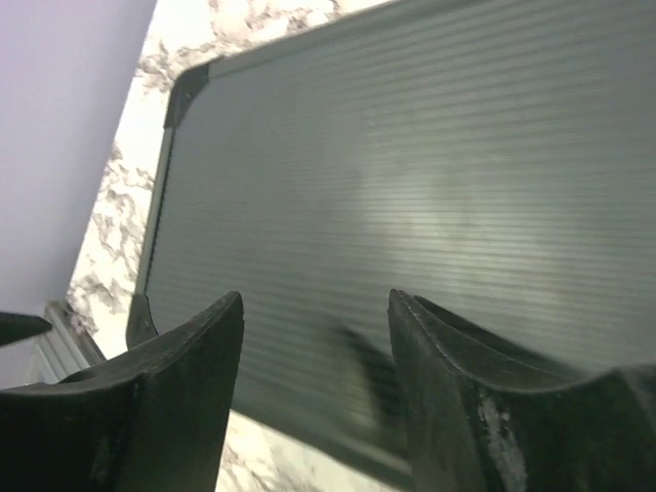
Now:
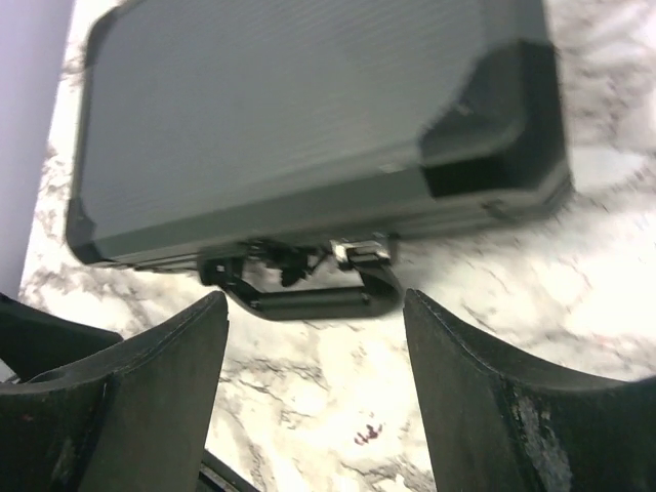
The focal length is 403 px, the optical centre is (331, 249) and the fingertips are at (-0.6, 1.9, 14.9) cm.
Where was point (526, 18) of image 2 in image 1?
out of view
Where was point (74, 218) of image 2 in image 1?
[141, 321]
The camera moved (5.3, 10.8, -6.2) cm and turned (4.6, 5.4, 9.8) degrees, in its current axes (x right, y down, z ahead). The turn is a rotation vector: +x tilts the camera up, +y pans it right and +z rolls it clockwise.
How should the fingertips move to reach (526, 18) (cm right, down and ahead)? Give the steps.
In image 1: out of view, so can't triangulate
Estimated depth: about 14.1 cm
Right of the camera = (x - centre x) * depth / focal length = (526 - 331) * 14.1 / 403 = 6.8 cm
Down from the camera = (y - centre y) * depth / focal length = (18 - 249) * 14.1 / 403 = -8.1 cm
From the fingertips = (right, down, depth) - fingertips = (6.8, -8.1, 14.1) - (-0.6, 1.9, 14.9) = (7.4, -10.0, -0.8) cm
Is that point where the fingertips would close? no
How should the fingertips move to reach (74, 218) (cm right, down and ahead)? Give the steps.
In image 1: (141, 321)
Lens distortion: small
Without the rotation = (141, 321) rotated by (-4.6, -5.4, -9.8) degrees = (107, 397)
Disparity in y = 397 - 218 = 179 px
Pixels from centre = 397 - 249 = 148 px
Depth = (focal length * move down - pixels from centre * move ahead) / disparity = (403 * 10.8 - 148 * (-6.2)) / 179 = (4352.4 - (-917.6)) / 179 = 5270 / 179 = 29.4 cm
Right of the camera: about -19.0 cm
Down from the camera: about -2.2 cm
From the fingertips = (right, down, depth) - fingertips = (-19.0, -2.2, 29.4) - (-0.6, 1.9, 14.9) = (-18.4, -4.1, 14.5) cm
Is that point where the fingertips would close? no
